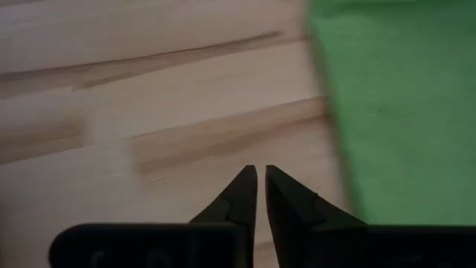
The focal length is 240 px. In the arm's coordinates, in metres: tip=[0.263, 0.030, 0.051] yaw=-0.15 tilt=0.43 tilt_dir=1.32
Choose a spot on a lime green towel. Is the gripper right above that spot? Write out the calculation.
Lime green towel: pixel (397, 44)
Where the gripper would land: (249, 169)
Gap right in the image ≈ 0.109 m
Gap up in the image ≈ 0.092 m
Image right, in the arm's axes = (cos(yaw), sin(yaw)) = (cos(-0.15), sin(-0.15)) = (0.989, -0.149)
Image up, in the arm's axes = (-sin(yaw), cos(yaw)) = (0.149, 0.989)
Move = gap right × image right + gap up × image up = 0.109 × (0.989, -0.149) + 0.092 × (0.149, 0.989) = (0.122, 0.075) m
Goal = tip + move = (0.263, 0.030) + (0.122, 0.075) = (0.385, 0.105) m
Length of the move = √(0.122² + 0.075²) = 0.143 m
Lined up (within 0.02 m)? 0.143 ≥ 0.02, so no
